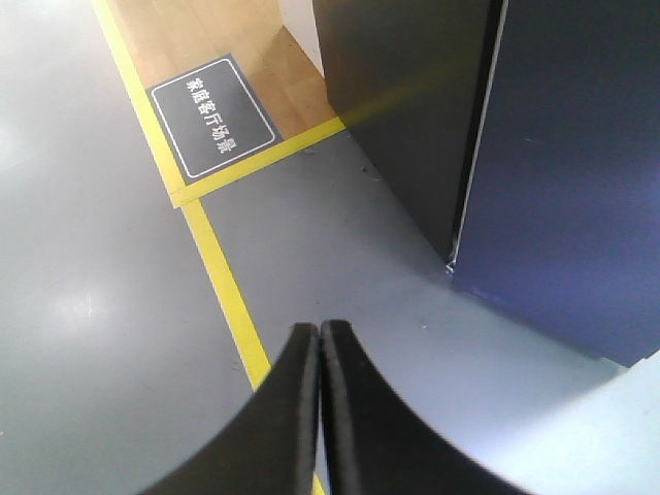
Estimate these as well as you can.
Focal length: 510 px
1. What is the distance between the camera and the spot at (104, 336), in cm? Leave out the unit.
123.1
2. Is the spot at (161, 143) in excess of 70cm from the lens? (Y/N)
Y
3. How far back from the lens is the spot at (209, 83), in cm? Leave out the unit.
156.5
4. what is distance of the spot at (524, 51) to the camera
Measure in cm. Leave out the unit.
57.5
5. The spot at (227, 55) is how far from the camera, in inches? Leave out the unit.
63.2
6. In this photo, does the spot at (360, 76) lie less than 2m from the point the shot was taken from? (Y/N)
Y
